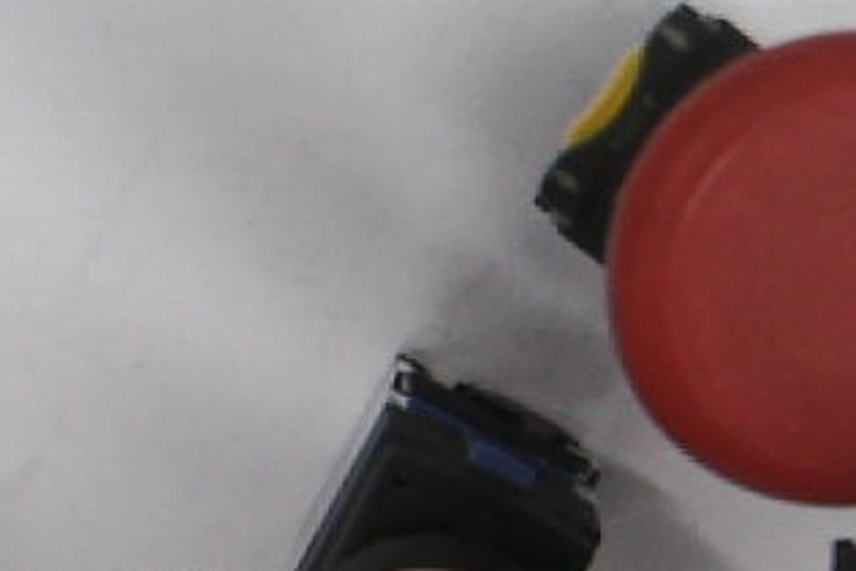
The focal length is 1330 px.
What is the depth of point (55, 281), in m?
0.180
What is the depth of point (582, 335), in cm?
18.4
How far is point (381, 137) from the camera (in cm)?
17.7
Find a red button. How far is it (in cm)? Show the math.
Pixel: (849, 232)
Edges: (849, 33), (849, 501)
Size in the image = 501 - 33 = 468 px
True size: about 3.7 cm
Distance from the camera = focal length * true size / size in the image = 1330 * 3.7 / 468 = 10.5 cm
